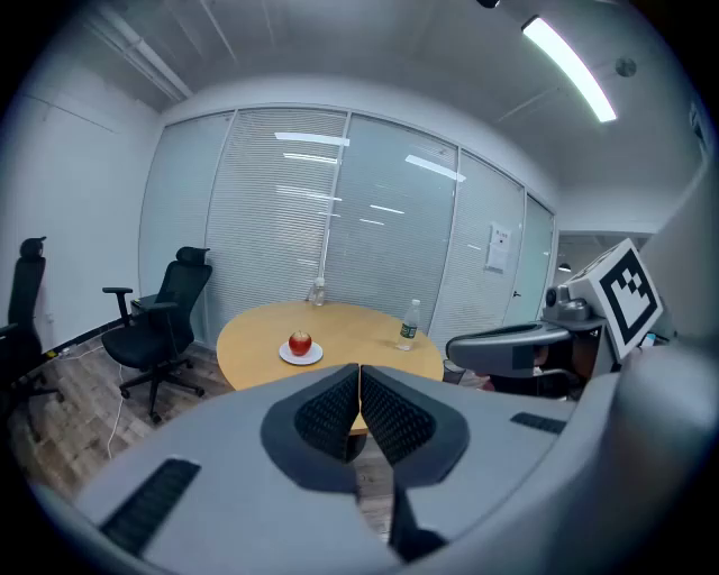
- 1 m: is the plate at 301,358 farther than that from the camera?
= Nope
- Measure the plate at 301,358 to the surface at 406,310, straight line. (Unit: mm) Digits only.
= 1120
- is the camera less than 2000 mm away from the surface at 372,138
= Yep
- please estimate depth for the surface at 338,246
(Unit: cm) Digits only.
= 128.1
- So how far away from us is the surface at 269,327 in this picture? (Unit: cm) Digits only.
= 66.9
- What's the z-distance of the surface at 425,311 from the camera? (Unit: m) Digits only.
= 1.488
